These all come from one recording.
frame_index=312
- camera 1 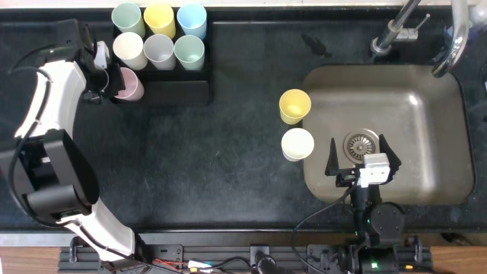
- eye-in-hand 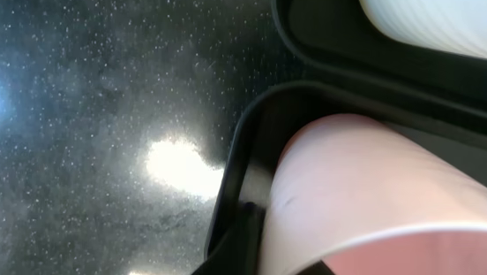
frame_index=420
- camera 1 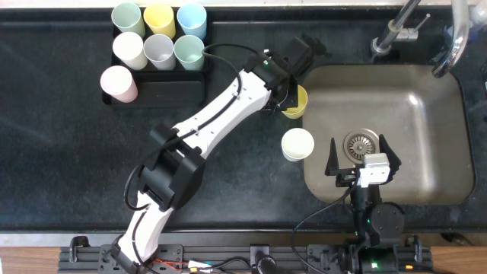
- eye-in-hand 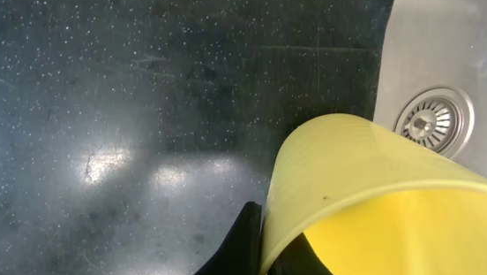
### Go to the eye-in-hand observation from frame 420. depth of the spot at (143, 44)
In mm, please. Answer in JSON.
{"result_mm": 118}

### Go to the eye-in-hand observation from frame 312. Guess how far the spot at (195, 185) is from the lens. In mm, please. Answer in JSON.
{"result_mm": 145}

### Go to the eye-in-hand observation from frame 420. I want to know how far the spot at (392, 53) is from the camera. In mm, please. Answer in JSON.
{"result_mm": 139}

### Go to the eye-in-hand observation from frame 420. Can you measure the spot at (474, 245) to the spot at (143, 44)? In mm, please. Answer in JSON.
{"result_mm": 142}

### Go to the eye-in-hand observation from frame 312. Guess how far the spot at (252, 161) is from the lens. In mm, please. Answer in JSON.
{"result_mm": 141}

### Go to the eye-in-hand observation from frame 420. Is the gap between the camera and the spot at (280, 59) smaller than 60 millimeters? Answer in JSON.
{"result": false}

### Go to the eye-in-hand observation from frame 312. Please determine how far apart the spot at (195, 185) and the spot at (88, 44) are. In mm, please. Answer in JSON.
{"result_mm": 82}

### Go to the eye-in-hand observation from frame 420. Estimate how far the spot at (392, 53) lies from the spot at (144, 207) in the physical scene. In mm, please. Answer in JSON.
{"result_mm": 144}

